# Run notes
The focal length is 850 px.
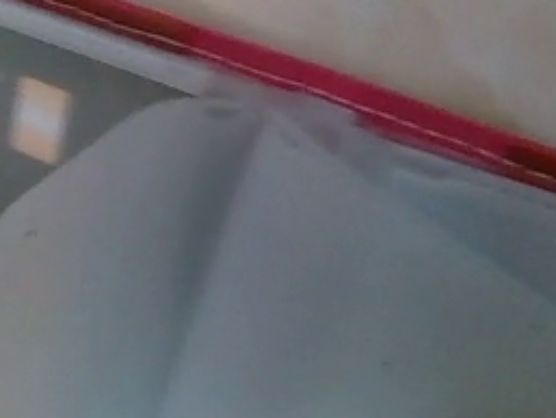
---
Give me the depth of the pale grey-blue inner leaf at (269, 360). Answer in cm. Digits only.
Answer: 10.9
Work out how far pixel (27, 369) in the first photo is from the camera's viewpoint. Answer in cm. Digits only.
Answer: 12.8
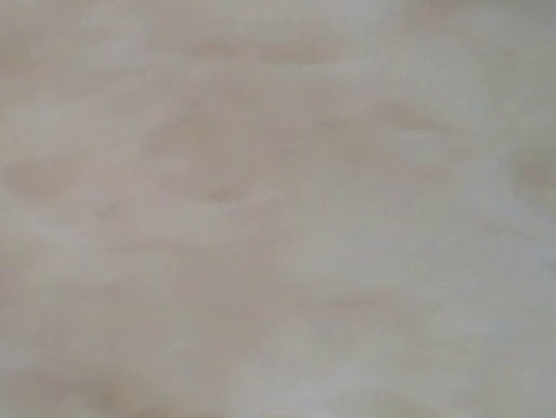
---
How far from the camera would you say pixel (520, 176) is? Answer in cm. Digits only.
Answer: 22.9
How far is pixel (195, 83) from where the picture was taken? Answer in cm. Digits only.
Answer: 25.9
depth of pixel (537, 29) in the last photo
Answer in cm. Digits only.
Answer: 22.8
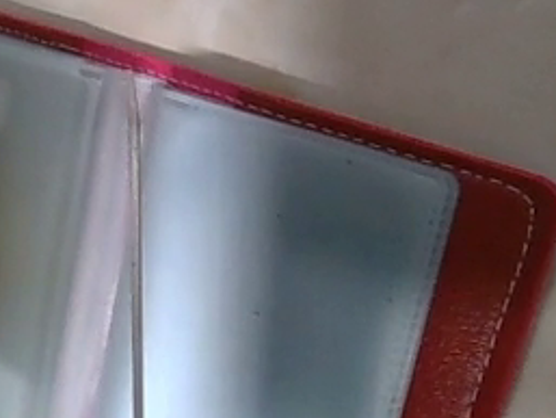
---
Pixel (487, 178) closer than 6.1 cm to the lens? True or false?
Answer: False
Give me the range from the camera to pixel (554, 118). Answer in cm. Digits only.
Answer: 13.2
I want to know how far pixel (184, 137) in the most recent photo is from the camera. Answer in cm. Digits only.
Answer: 15.8
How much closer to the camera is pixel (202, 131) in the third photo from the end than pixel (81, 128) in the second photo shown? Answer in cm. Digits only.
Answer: 16.6
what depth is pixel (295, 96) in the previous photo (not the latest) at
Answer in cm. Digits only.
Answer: 24.9
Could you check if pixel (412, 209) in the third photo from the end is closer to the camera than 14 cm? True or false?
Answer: True
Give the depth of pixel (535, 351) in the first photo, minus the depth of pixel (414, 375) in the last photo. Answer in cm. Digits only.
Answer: -4.5
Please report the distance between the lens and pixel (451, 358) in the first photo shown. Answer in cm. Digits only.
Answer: 10.0
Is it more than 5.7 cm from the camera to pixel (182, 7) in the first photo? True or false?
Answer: True
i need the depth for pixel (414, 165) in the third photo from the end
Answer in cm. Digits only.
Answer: 10.0
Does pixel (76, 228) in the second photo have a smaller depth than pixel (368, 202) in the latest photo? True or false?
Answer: False
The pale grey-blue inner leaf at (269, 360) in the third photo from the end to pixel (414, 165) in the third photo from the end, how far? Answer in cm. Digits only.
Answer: 3.0
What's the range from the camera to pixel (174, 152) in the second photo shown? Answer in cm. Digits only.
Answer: 26.0
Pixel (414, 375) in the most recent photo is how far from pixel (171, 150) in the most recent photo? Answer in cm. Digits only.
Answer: 5.8
